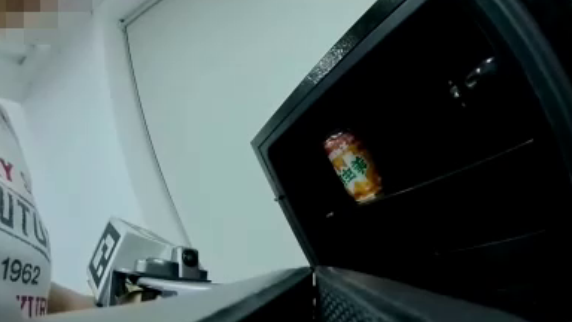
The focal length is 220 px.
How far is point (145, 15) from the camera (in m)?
1.152
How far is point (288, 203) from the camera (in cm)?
34.1
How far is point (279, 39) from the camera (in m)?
1.055
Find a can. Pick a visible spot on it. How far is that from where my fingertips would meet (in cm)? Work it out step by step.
Where the fingertips would meet: pixel (305, 254), depth ≈ 10.7 cm
Can: pixel (353, 166), depth ≈ 32.2 cm
Forward = object depth − fingertip depth = 32.2 − 10.7 = 21.5 cm
Right of the fingertips ≈ 5.6 cm
Down from the fingertips ≈ -2.7 cm
Straight-line distance = √(forward² + right² + down²) = √(21.5² + 5.6² + (-2.7)²) = 22.4 cm
